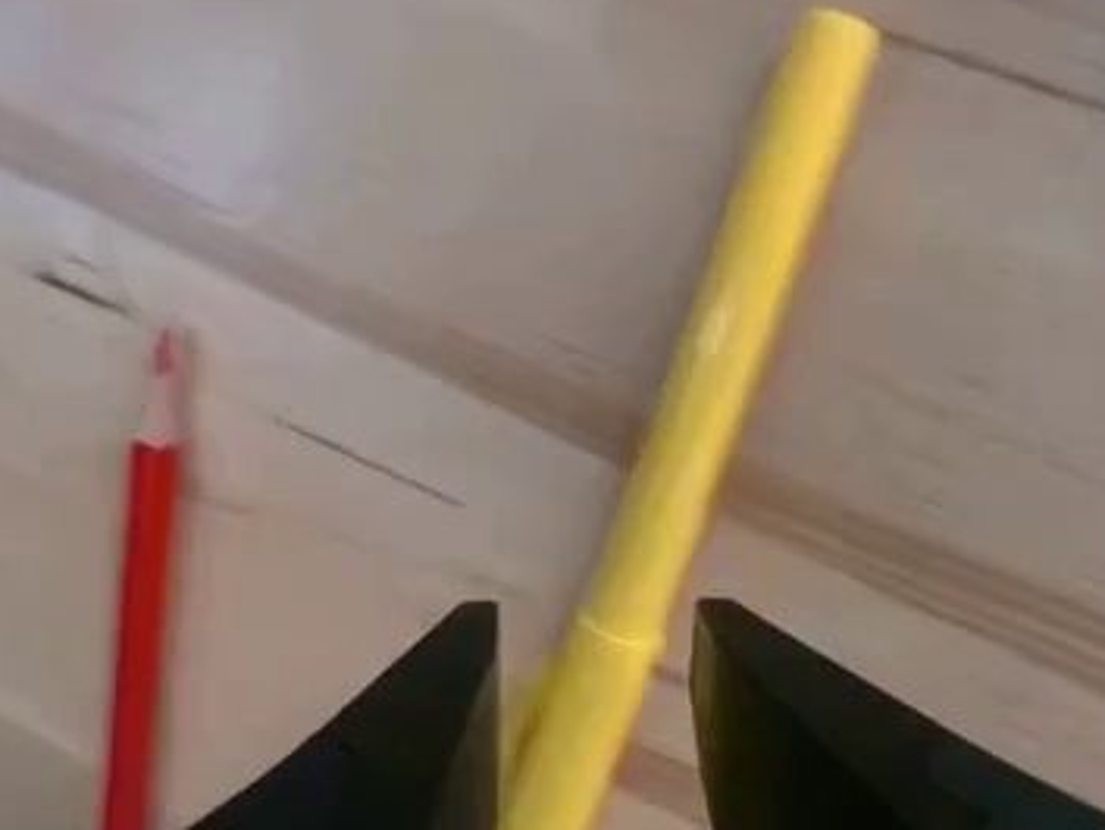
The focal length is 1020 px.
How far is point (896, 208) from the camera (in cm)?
11.8
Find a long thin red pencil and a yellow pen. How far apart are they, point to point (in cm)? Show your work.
Long thin red pencil: pixel (154, 452), depth ≈ 14.5 cm
Yellow pen: pixel (586, 700), depth ≈ 13.9 cm
Gap across the image ≈ 7.0 cm
Depth gap = 14.5 - 13.9 = 0.6 cm
Total distance = sqrt(gap across the image^2 + depth gap^2) = sqrt(7.0^2 + 0.6^2) = 7.0 cm
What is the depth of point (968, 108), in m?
0.11
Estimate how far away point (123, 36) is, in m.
0.14
